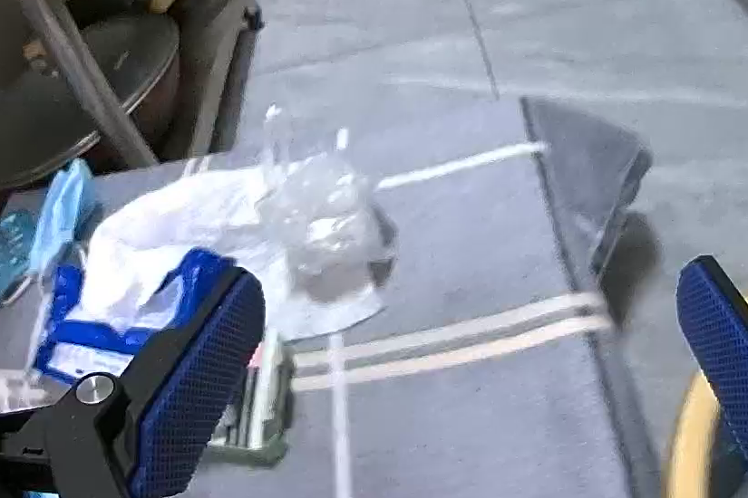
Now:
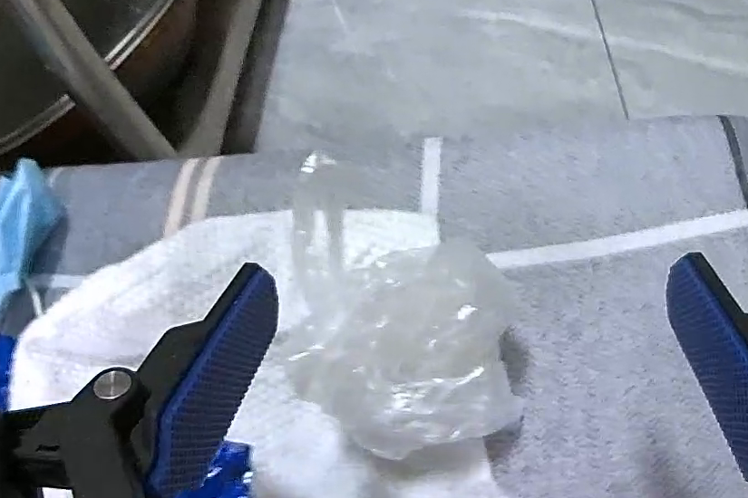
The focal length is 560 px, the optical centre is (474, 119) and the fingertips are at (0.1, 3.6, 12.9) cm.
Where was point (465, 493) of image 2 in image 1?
[360, 303]
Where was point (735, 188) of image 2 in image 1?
[523, 132]
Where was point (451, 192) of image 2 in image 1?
[352, 153]
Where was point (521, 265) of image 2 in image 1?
[393, 184]
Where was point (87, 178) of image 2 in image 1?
[114, 180]
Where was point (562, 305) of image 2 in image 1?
[415, 201]
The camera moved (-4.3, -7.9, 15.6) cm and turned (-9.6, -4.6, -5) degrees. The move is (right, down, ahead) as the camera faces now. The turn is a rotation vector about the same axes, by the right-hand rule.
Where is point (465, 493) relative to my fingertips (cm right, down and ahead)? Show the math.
Match in image 1: (360, 303)
Lens distortion: too large to triangulate
Estimated depth ~ 15.9 cm
Right of the camera ~ -0.3 cm
Down from the camera ~ 12.7 cm
Offset = (right, down, depth) - fingertips = (-0.3, 12.7, 15.9) - (0.1, 3.6, 12.9) = (-0.4, 9.1, 3.0) cm
Between the fingers? no
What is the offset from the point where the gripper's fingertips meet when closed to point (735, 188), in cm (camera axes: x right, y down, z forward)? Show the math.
Match in image 1: (523, 132)
Lens distortion: too large to triangulate
Estimated depth ~ 21.3 cm
Right of the camera ~ 10.8 cm
Down from the camera ~ 2.9 cm
Offset = (right, down, depth) - fingertips = (10.8, 2.9, 21.3) - (0.1, 3.6, 12.9) = (10.7, -0.7, 8.4) cm
Between the fingers? no
